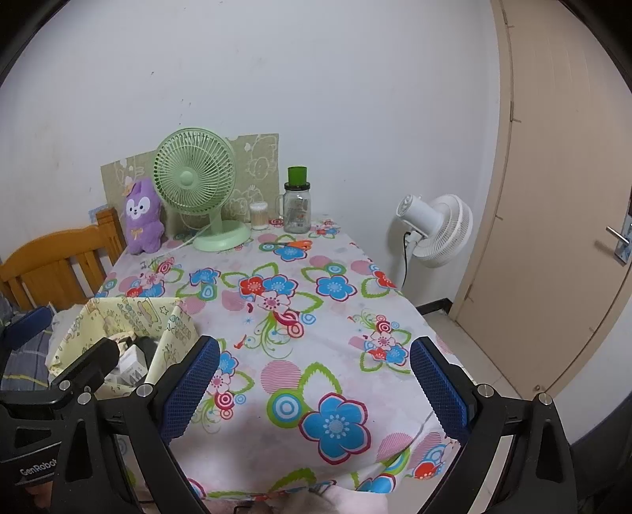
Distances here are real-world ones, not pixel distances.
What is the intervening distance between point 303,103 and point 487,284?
122.1cm

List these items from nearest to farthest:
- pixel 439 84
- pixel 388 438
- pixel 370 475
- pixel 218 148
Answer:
pixel 370 475 < pixel 388 438 < pixel 218 148 < pixel 439 84

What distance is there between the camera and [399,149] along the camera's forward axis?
77.1 centimetres

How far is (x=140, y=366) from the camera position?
0.811ft

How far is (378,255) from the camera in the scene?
3.308 feet

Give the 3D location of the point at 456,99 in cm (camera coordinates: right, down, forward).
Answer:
(58.1, -70.1, 68.3)

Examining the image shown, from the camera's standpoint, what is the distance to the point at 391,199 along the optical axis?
87.8 centimetres

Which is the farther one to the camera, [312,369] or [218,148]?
[218,148]

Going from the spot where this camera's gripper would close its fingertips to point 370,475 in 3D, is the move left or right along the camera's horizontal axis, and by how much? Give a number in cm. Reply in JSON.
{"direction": "right", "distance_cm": 6.2}

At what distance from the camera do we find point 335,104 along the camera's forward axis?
63.2 cm

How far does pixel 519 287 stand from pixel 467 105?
87.6cm

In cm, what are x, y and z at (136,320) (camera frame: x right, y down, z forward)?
(-27.8, 7.7, 30.1)

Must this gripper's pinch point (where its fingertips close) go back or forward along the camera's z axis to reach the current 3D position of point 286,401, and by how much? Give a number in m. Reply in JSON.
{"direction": "forward", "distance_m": 0.150}

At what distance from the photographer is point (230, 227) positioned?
2.209ft

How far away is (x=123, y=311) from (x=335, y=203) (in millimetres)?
716

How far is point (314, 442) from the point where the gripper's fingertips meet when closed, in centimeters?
19.3

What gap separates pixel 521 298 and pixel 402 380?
104.8 cm

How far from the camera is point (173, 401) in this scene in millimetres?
64

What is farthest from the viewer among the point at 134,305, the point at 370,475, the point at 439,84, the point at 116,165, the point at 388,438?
the point at 439,84

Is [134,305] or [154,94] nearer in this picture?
[134,305]

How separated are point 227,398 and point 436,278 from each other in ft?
4.108

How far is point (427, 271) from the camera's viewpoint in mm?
1175

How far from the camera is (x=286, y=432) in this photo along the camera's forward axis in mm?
242

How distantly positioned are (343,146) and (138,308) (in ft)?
2.375

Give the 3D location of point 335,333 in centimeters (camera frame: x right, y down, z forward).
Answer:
(3.5, 10.0, 38.1)

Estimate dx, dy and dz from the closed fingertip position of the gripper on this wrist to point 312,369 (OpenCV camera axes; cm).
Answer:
(-0.3, 10.1, 19.4)

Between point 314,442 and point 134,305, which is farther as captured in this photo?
point 134,305
